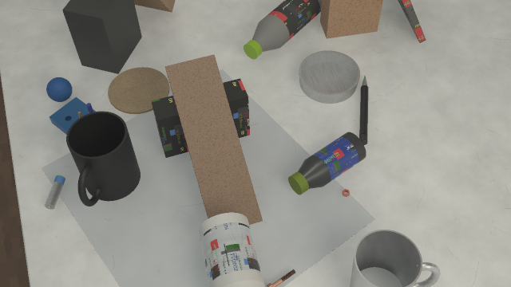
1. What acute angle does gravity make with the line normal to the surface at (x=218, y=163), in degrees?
31 deg
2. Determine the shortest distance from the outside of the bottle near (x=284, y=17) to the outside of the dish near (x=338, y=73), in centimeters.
5cm
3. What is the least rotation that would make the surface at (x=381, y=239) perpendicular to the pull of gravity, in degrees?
87 deg
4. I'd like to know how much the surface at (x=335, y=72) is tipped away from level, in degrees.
0 deg
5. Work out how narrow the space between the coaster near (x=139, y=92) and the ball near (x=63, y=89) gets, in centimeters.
6cm
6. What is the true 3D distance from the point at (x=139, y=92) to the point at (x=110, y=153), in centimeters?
22cm
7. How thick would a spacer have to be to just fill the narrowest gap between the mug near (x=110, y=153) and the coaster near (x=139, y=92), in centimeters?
8cm
